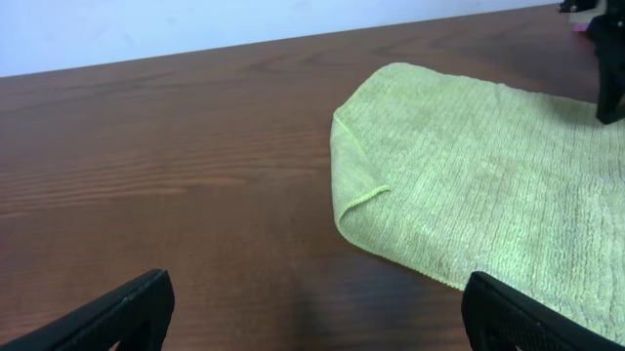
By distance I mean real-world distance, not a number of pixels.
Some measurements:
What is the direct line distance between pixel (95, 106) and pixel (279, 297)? roughly 0.406 metres
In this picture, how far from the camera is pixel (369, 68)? roughly 0.465 metres
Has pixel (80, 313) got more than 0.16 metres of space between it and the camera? no
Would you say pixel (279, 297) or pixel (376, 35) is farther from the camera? pixel (376, 35)
